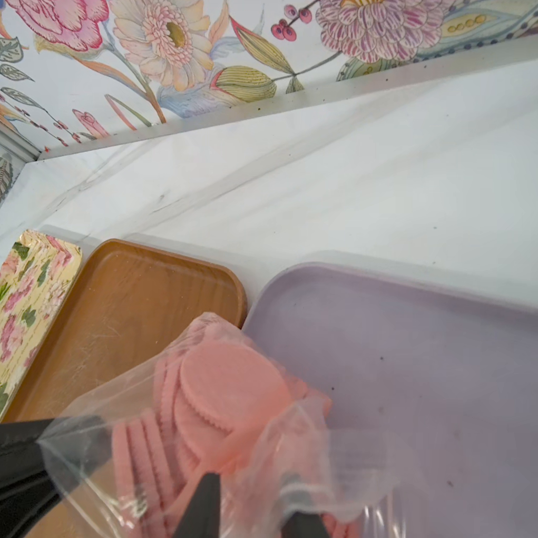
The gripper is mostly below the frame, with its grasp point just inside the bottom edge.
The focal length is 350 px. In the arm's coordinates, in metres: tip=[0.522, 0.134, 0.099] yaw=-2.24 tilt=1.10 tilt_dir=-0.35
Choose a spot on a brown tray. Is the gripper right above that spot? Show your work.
Brown tray: at (139, 291)
Going straight down, the gripper lands at: (251, 498)
Offset right in the picture ≈ -0.159 m
Offset up in the picture ≈ 0.153 m
Picture right, in the arm's axes = (cos(yaw), sin(yaw)) = (cos(-2.24), sin(-2.24)) = (-0.620, -0.784)
Picture up, in the arm's axes = (-sin(yaw), cos(yaw)) = (0.784, -0.620)
Move = offset right × picture right + offset up × picture up = -0.159 × (-0.620, -0.784) + 0.153 × (0.784, -0.620) = (0.219, 0.030) m
New position = tip + move = (0.522, 0.134) + (0.219, 0.030) = (0.741, 0.164) m
Distance to move = √(0.219² + 0.030²) = 0.221 m
Lined up (within 0.02 m)? 0.221 ≥ 0.02, so no
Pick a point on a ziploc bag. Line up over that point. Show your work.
Ziploc bag: at (294, 473)
Going straight down, the gripper lands at: (251, 498)
Offset right in the picture ≈ 0.015 m
Offset up in the picture ≈ 0.005 m
Picture right, in the arm's axes = (cos(yaw), sin(yaw)) = (cos(-2.24), sin(-2.24)) = (-0.620, -0.784)
Picture up, in the arm's axes = (-sin(yaw), cos(yaw)) = (0.784, -0.620)
Move = offset right × picture right + offset up × picture up = 0.015 × (-0.620, -0.784) + 0.005 × (0.784, -0.620) = (-0.005, -0.015) m
New position = tip + move = (0.522, 0.134) + (-0.005, -0.015) = (0.517, 0.119) m
Distance to move = √((-0.005)² + (-0.015)²) = 0.016 m
Already lined up (within 0.02 m)? 0.016 < 0.02, so yes
